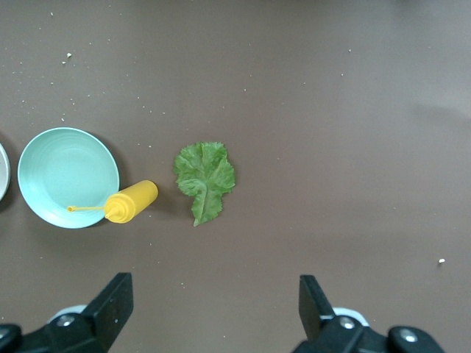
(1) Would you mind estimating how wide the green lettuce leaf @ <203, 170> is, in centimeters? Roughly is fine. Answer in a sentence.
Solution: It's about 11 cm across.
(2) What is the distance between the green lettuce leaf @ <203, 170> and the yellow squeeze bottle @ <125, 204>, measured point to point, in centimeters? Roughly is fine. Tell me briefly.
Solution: 17 cm
